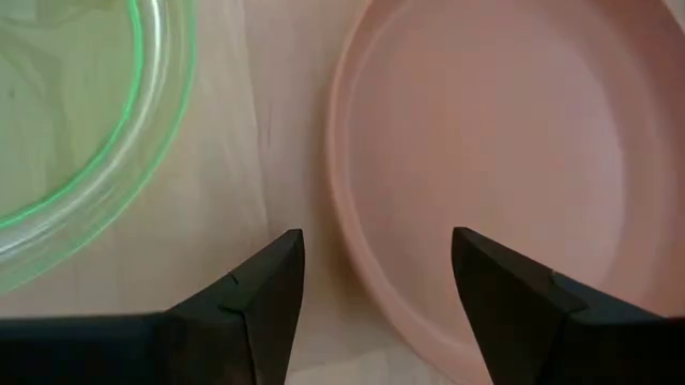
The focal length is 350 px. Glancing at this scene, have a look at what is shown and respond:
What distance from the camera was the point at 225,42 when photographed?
118mm

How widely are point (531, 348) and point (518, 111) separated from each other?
11.6 centimetres

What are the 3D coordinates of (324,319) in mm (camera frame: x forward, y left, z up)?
(122, 6, -44)

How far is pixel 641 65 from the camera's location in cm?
17.2

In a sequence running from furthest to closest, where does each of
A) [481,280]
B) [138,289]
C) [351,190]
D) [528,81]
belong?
[528,81] → [351,190] → [138,289] → [481,280]

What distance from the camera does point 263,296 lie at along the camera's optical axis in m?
0.07

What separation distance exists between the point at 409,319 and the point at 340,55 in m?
0.10

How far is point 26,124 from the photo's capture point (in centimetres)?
10.0

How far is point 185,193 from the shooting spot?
0.11m

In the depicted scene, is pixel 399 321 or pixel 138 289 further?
pixel 399 321

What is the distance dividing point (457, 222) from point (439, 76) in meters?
0.06

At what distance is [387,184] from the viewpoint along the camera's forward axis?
0.432 ft

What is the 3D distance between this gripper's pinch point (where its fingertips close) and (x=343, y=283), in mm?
23

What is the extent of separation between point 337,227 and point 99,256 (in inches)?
2.94

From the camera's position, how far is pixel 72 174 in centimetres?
10.2

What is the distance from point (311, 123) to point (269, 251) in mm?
56

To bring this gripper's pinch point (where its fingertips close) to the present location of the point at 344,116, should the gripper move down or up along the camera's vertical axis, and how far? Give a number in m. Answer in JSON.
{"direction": "up", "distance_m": 0.047}

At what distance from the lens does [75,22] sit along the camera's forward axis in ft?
0.34

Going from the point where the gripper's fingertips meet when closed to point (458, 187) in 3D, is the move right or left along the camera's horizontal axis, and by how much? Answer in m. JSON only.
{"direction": "right", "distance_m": 0.036}

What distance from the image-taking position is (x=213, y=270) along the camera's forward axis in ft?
0.37

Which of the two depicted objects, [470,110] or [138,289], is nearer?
[138,289]

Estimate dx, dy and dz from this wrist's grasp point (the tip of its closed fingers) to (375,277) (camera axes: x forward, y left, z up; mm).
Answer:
(17, -1, -12)

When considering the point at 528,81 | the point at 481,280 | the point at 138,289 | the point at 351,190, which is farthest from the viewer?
the point at 528,81

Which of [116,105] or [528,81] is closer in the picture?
[116,105]

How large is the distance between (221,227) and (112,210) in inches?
1.25

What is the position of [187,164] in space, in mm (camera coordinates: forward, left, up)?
(112, 50, 10)

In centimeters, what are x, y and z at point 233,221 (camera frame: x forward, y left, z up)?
(11.5, 3.6, -0.9)
